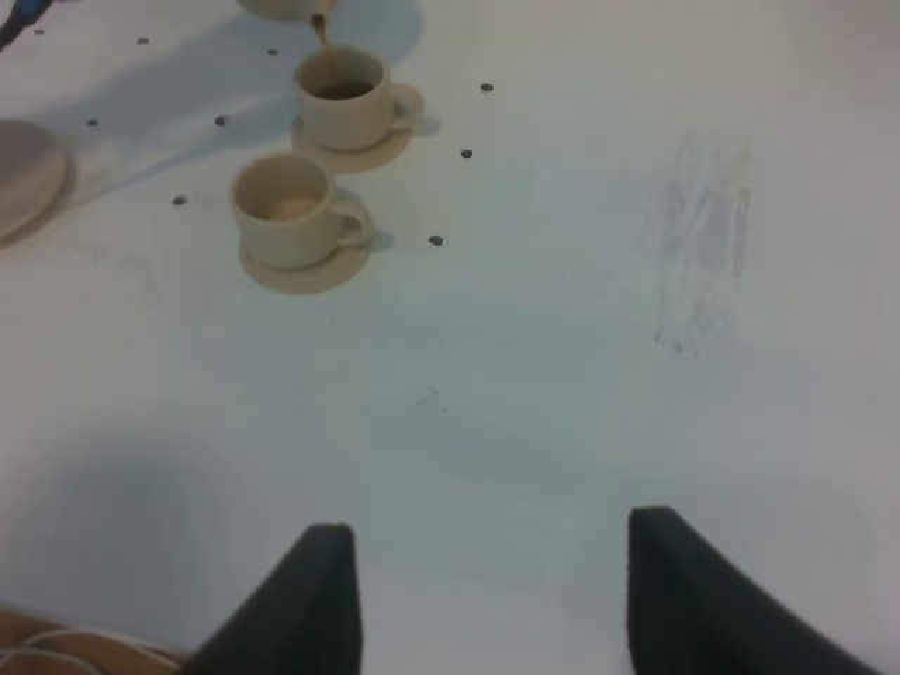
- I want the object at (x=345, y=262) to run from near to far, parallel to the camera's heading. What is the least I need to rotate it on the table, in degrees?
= 89
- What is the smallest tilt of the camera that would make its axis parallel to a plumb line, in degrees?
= 37
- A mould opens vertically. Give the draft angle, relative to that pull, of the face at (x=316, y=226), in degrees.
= 1
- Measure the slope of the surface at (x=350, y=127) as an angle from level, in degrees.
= 86
